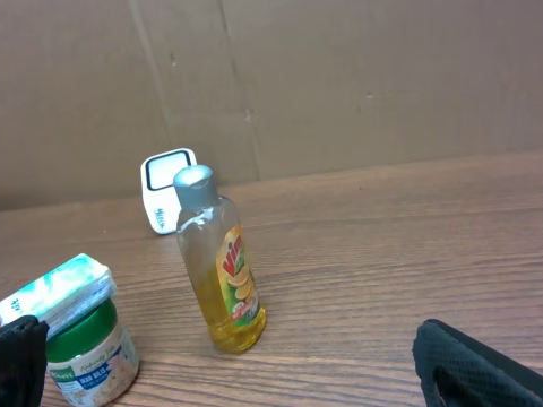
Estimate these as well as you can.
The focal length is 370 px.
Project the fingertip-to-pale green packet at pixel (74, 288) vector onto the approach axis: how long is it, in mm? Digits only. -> 147
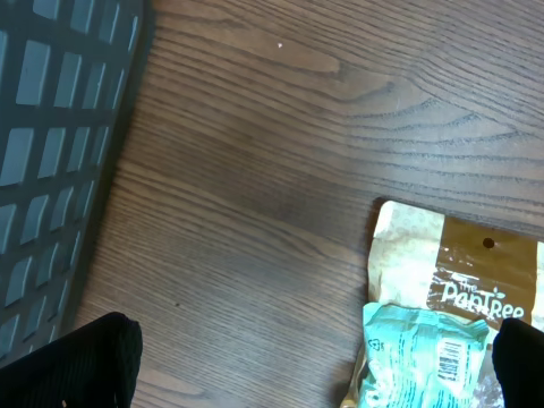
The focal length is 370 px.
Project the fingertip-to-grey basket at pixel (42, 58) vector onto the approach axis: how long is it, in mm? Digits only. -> 89
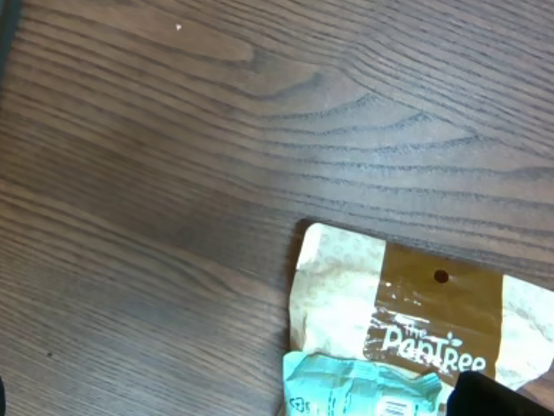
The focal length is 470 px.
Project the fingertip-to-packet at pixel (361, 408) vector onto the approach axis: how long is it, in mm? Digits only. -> 101
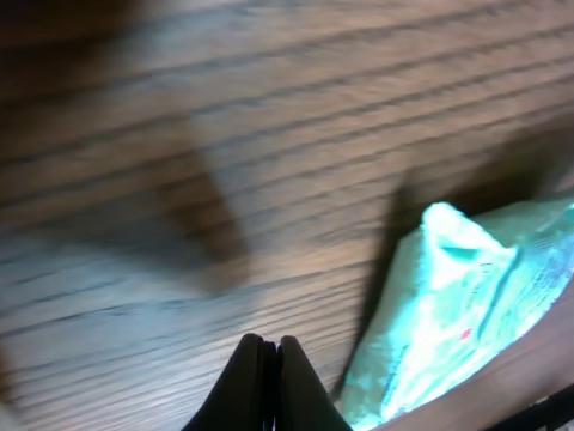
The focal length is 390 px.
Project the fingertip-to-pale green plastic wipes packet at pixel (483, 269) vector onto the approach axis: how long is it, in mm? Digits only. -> 16
